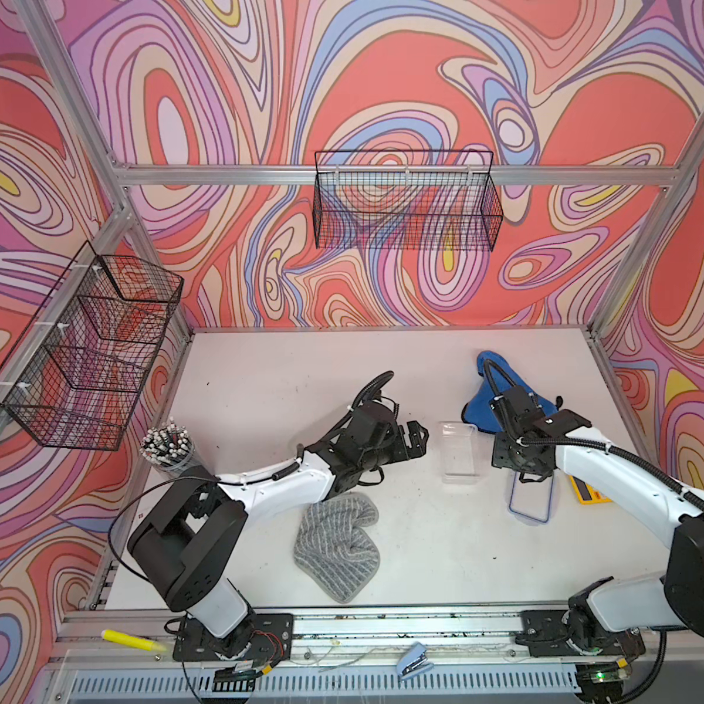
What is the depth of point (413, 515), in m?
0.891
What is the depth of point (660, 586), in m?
0.498
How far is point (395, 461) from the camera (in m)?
0.785
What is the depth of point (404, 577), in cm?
81.9
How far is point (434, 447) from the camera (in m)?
0.996
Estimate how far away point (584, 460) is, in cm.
55.8
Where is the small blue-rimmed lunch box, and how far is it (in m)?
(528, 516), 0.882 m
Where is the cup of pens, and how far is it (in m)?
(174, 448), 0.781 m
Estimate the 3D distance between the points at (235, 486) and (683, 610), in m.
0.507
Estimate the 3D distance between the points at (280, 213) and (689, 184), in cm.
88.6
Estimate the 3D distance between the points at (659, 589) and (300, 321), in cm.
100.7
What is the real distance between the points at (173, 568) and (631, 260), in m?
1.153
